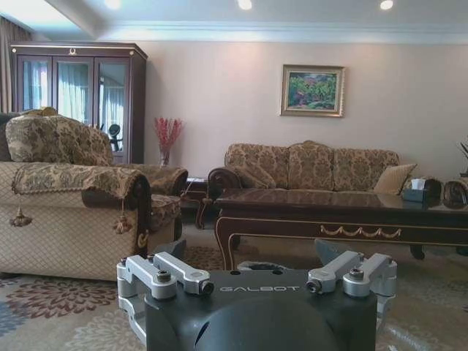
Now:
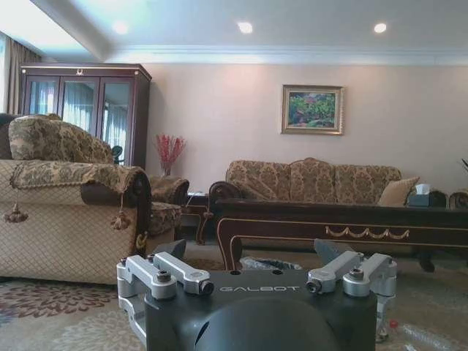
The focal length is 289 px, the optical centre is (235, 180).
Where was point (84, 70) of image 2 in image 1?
[77, 50]
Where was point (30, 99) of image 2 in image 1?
[23, 80]
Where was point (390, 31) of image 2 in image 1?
[395, 8]
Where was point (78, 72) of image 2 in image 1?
[71, 52]
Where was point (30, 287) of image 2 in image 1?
[39, 283]
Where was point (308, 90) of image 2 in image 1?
[308, 70]
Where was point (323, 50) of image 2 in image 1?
[326, 27]
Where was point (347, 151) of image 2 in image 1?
[347, 134]
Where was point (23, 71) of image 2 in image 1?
[14, 50]
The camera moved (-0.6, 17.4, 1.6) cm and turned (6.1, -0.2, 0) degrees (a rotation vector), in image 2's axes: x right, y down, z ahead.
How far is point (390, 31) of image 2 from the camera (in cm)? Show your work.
Same point in image 1: (395, 8)
Lens distortion: small
With the camera's turn undone = (395, 8) rotated by (-6.1, 0.2, 0) degrees = (388, 47)
Shift in y = 47 − 31 = 16 px
Pixels from centre = 47 − 180 = -133 px
Depth = (focal length × move down − pixels from centre × move ahead) / shift = (289 × 17.4 − (-133) × 1.6) / 16 = (5028.6 − (-212.8)) / 16 = 5241.4 / 16 = 327.6 cm
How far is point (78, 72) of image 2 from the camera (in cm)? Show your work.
Same point in image 1: (71, 52)
Lens distortion: small
With the camera's turn undone = (71, 52) rotated by (-6.1, 0.2, 0) degrees = (79, 87)
Shift in y = 87 − 72 = 15 px
Pixels from centre = 87 − 180 = -93 px
Depth = (focal length × move down − pixels from centre × move ahead) / shift = (289 × 17.4 − (-93) × 1.6) / 15 = (5028.6 − (-148.8)) / 15 = 5177.4 / 15 = 345.2 cm
